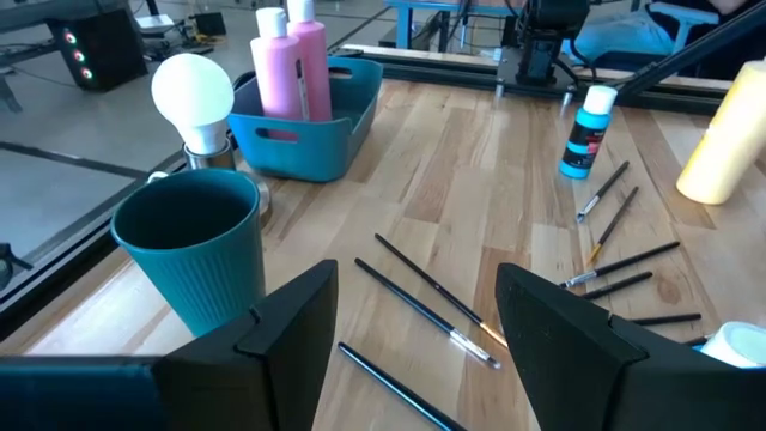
> A hand reaching in from which edge of the photo is more likely to knock the white light bulb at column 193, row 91, right or left?
1: right
2: left
2
> Would you need to add to the teal cup's x-coordinate to reach the centre's x?
1: yes
2: no
1
> Which side should I shove the white light bulb from, left or right, so it slides out of the frame across the more distant side edge?
1: right
2: left
2
